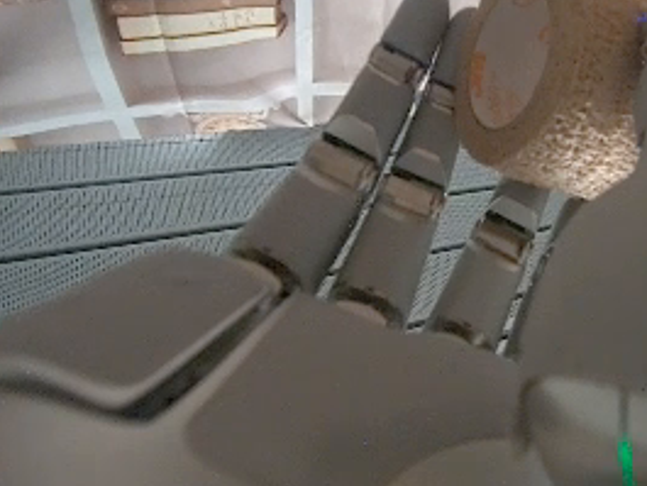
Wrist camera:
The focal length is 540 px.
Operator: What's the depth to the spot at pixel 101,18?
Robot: 59 cm
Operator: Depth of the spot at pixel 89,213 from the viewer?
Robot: 148 cm
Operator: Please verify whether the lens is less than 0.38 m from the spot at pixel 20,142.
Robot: no
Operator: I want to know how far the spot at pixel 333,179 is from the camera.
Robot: 11 cm
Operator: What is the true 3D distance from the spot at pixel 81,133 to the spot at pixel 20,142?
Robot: 5 cm
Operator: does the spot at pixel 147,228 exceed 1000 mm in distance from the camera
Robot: yes
